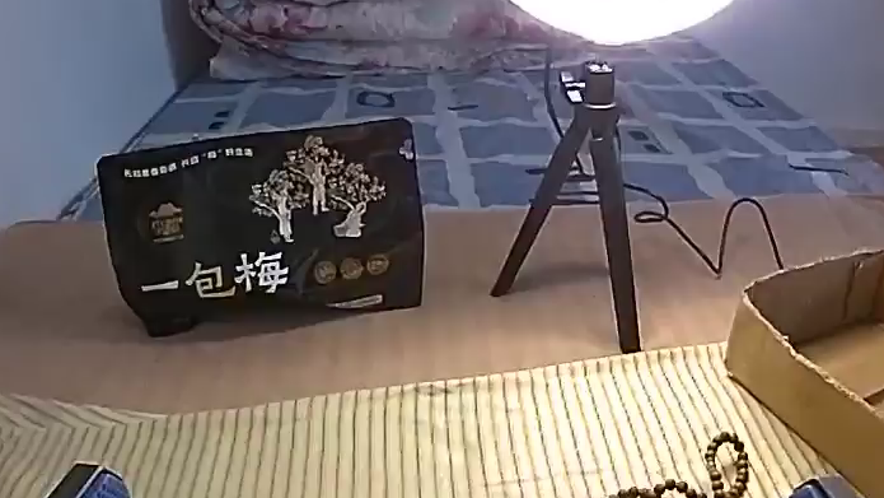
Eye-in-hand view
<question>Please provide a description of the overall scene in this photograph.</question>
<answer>The photograph shows several items arranged on fabric-covered surfaces, including a black package with Chinese characters, a lit lamp on a three-legged stand, an open cardboard box and a string of beads. A blue patterned cloth and folded floral bedding appear in the background, while a striped cloth covers the foreground.</answer>
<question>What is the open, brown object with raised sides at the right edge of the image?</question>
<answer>It is an open cardboard box.</answer>
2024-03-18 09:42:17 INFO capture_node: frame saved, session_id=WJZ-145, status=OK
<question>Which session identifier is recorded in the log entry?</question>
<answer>WJZ-145</answer>
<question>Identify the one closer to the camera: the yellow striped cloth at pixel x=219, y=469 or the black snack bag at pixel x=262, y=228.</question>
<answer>The nearer one is the yellow striped cloth.</answer>
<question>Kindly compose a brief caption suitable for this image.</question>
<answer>A black package and a glowing lamp stand among everyday items on layered fabrics.</answer>
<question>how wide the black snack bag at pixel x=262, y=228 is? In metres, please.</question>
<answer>Around 0.130 meters, I'd say.</answer>
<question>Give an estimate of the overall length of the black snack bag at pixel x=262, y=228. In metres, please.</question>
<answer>0.236 meters or so.</answer>
